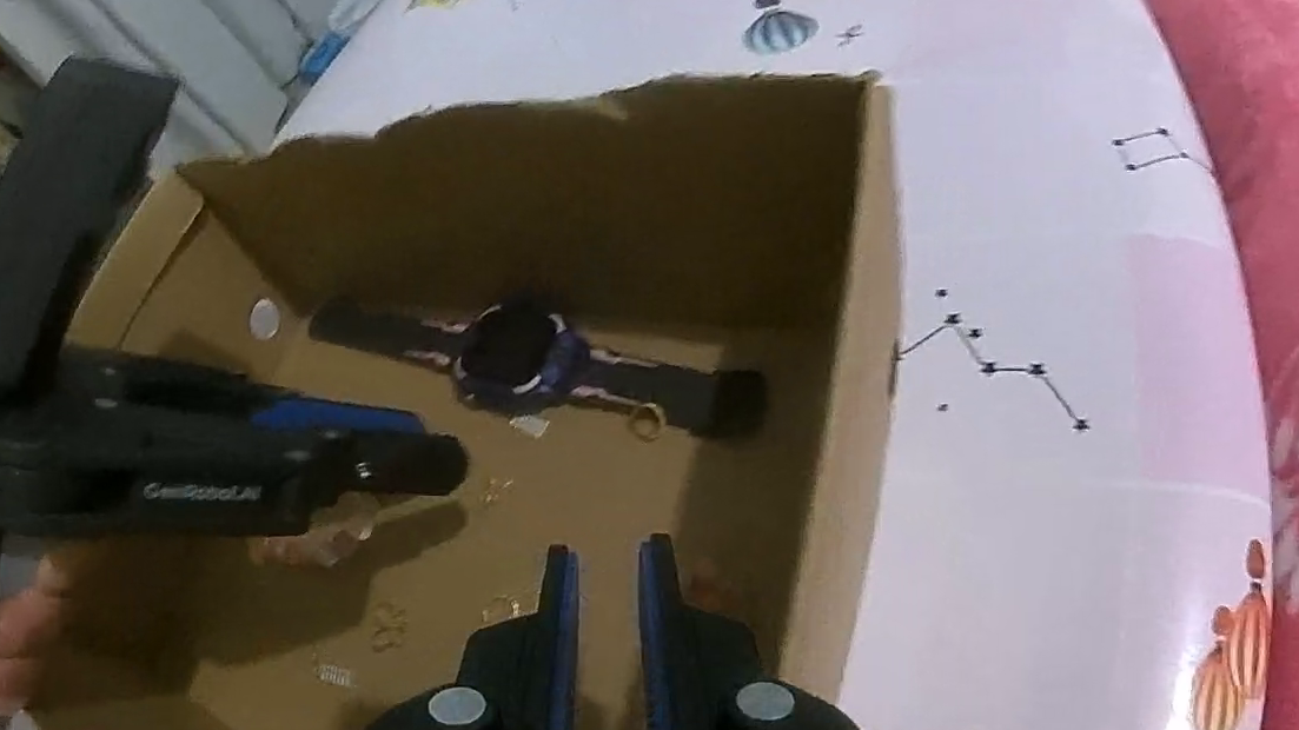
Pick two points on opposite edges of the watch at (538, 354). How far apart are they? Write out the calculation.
True span: about 4.1 cm
Opposite edges: (532, 411), (545, 306)
Span in pixels = sqrt((545 - 532)^2 + (411 - 306)^2) = 106 px
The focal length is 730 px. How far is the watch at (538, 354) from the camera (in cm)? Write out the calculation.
Depth = focal length * true span / span in pixels = 730 * 4.1 / 106 = 28.2 cm
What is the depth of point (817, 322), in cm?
23.6
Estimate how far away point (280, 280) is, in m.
0.33
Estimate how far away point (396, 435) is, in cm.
19.7
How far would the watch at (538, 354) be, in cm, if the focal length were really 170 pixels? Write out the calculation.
Depth = focal length * true span / span in pixels = 170 * 4.1 / 106 = 6.6 cm
